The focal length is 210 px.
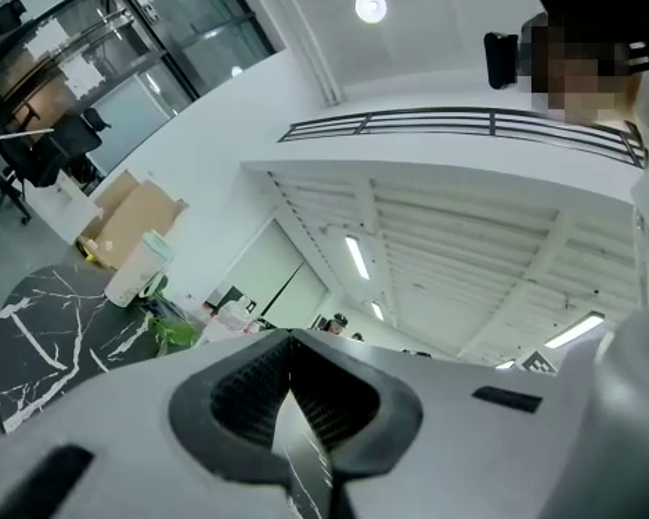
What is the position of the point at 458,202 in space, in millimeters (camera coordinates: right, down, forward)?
(1387, -533, 1958)

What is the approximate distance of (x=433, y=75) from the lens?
8.520 ft

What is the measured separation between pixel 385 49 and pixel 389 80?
23.38 inches

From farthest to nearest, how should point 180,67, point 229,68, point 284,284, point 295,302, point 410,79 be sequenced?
point 295,302, point 284,284, point 410,79, point 229,68, point 180,67

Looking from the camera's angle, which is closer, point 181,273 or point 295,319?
point 181,273

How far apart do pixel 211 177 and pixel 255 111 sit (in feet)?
4.645

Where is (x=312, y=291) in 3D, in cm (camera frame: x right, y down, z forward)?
(-35.4, 94.3, 618.3)

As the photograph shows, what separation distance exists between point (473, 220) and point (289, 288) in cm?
429.8

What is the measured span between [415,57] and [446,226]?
9.774 feet

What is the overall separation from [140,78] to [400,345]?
8296 mm

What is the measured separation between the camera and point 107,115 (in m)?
1.412

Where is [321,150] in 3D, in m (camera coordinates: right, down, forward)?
(-0.002, -1.251, 2.201)

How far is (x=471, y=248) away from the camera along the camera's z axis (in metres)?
2.340

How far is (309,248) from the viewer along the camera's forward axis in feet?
16.699

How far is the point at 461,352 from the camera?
5.115 meters

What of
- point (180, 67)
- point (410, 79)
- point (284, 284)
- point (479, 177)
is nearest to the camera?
point (479, 177)

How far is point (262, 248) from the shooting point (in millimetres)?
4142

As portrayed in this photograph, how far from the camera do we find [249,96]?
104.83 inches

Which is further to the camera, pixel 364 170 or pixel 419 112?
pixel 419 112

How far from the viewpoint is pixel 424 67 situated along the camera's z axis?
101.61 inches

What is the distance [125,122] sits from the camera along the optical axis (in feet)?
5.366

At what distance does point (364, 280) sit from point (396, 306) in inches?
41.03

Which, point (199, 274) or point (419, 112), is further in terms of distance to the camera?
point (199, 274)
